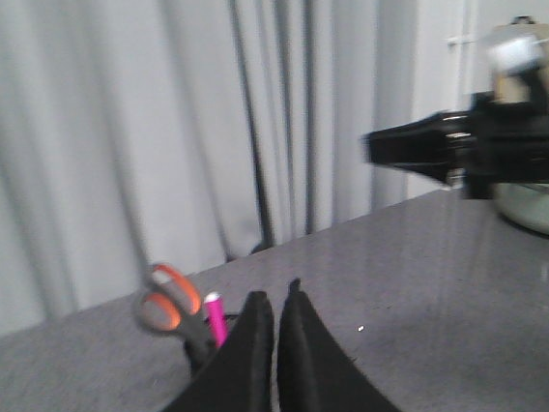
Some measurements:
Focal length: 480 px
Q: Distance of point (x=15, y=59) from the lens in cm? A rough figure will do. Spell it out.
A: fifty-three centimetres
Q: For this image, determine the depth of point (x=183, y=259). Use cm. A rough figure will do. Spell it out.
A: seventy-five centimetres
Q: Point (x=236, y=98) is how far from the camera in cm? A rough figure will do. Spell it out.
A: seventy-two centimetres
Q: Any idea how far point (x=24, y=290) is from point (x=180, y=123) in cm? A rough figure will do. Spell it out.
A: twenty-nine centimetres
